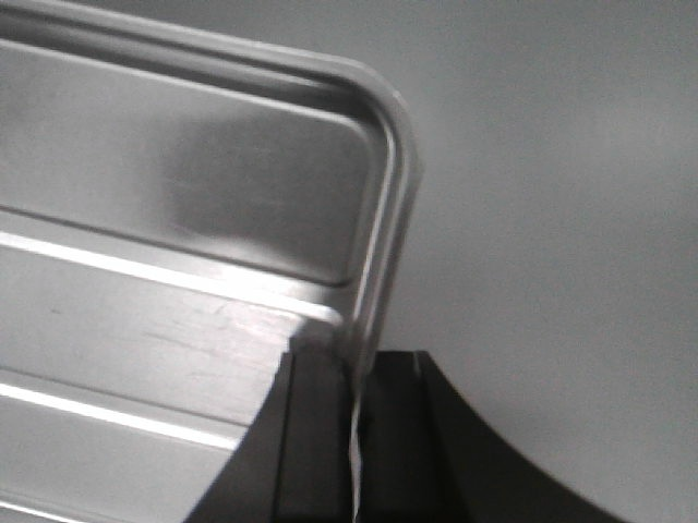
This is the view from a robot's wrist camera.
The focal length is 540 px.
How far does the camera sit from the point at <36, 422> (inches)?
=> It's about 5.8 inches away.
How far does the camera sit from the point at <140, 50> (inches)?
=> It's about 4.6 inches away.
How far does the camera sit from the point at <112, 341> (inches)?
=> It's about 5.4 inches away.
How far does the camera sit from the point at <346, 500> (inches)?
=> It's about 3.0 inches away.
